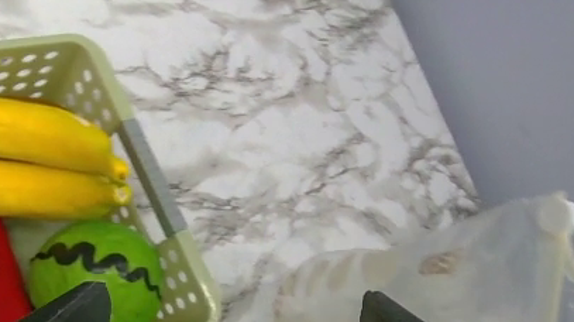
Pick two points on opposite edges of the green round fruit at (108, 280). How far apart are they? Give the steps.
Actual size ≈ 7.8 cm
Opposite edges: (42, 246), (158, 307)
Size in pixels = √((158 − 42)² + (307 − 246)²) = 131 px
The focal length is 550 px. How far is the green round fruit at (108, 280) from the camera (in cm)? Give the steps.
Distance from the camera = focal length × actual size / size in pixels = 550 × 7.8 / 131 = 32.7 cm
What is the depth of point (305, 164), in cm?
55.6
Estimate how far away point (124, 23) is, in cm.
48.7
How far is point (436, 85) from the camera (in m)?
0.752
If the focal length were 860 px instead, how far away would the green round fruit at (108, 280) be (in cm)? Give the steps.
Distance from the camera = focal length × actual size / size in pixels = 860 × 7.8 / 131 = 51.2 cm
